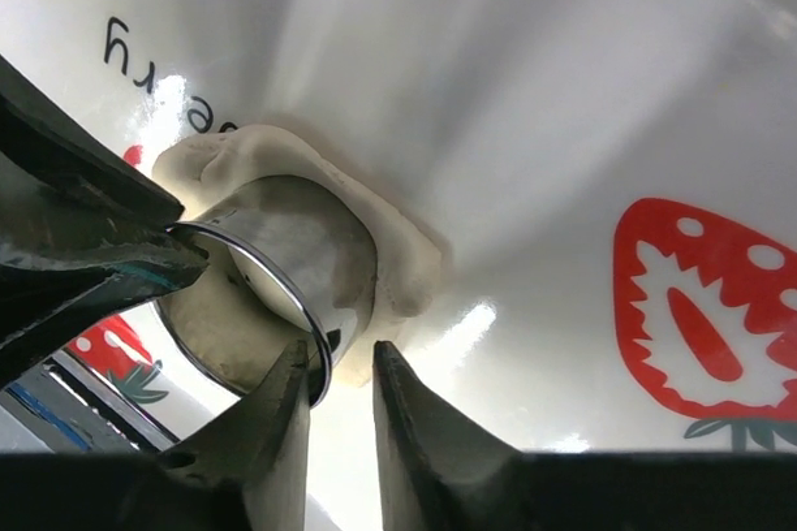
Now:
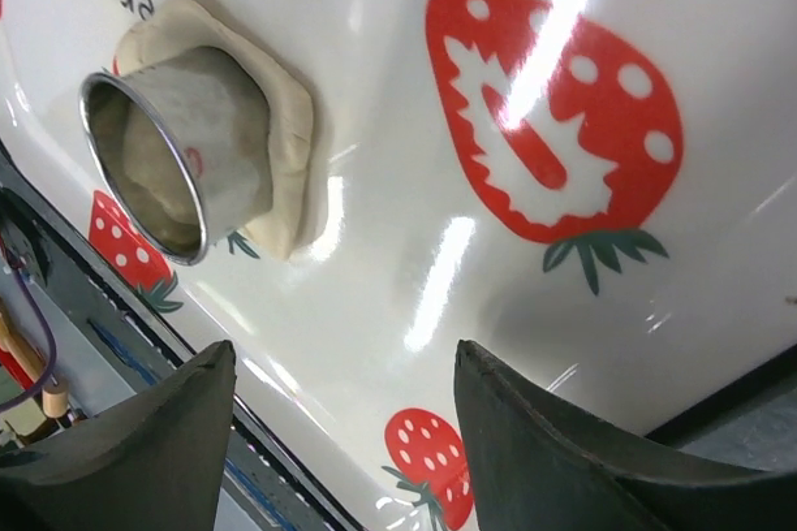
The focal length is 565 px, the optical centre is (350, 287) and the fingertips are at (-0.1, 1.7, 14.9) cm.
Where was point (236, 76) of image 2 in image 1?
[344, 219]
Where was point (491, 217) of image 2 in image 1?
[638, 388]
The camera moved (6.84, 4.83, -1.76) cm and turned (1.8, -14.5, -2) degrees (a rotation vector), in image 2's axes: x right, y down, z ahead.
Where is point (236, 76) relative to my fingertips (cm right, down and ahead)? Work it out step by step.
Match in image 1: (344, 219)
Lens distortion: small
Corrected for the turn = (344, 219) rotated by (-1.8, 14.5, 2) degrees = (492, 238)
Parallax in x = 492 − 236 = 256 px
Pixels from centre = 492 − 350 = 142 px
Depth = (focal length × move right − pixels from centre × move ahead) ÷ parallax = (565 × 6.84 − 142 × (-1.76)) ÷ 256 = (3864.6 − (-249.92)) ÷ 256 = 4114.52 ÷ 256 = 16.1 cm
Right of the camera = (x − centre x) × depth ÷ focal length = (236 − 350) × 16.1 ÷ 565 = -3.2 cm
Down from the camera = (y − centre y) × depth ÷ focal length = (76 − 287) × 16.1 ÷ 565 = -6.0 cm
Offset = (right, down, depth) − fingertips = (-3.2, -6.0, 16.1) − (-0.1, 1.7, 14.9) = (-3.1, -7.7, 1.2) cm
Would closing now pinch that exact spot? no
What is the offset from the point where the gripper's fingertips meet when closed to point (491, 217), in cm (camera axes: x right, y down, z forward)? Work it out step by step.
Match in image 1: (638, 388)
Lens distortion: small
Corrected for the turn = (638, 388) rotated by (-1.8, 14.5, 2) degrees = (848, 442)
Parallax in x = 848 − 491 = 357 px
Pixels from centre = 848 − 350 = 498 px
Depth = (focal length × move right − pixels from centre × move ahead) ÷ parallax = (565 × 6.84 − 498 × (-1.76)) ÷ 357 = (3864.6 − (-876.48)) ÷ 357 = 4741.08 ÷ 357 = 13.3 cm
Right of the camera = (x − centre x) × depth ÷ focal length = (491 − 350) × 13.3 ÷ 565 = 3.3 cm
Down from the camera = (y − centre y) × depth ÷ focal length = (217 − 287) × 13.3 ÷ 565 = -1.6 cm
Offset = (right, down, depth) − fingertips = (3.3, -1.6, 13.3) − (-0.1, 1.7, 14.9) = (3.4, -3.3, -1.6) cm
Would closing now pinch that exact spot? no
